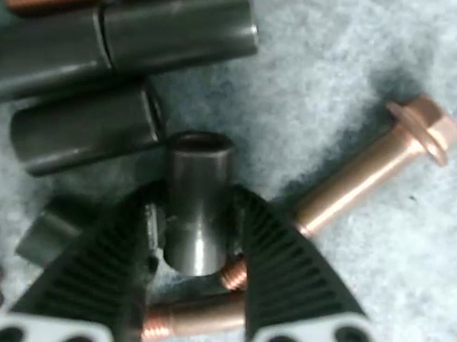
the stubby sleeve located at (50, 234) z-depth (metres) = 0.108
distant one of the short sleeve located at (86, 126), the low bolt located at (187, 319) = low bolt
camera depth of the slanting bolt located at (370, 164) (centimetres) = 10.5
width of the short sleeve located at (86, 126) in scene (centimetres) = 1.6
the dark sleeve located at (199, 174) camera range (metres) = 0.098
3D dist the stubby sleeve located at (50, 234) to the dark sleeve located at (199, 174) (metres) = 0.043
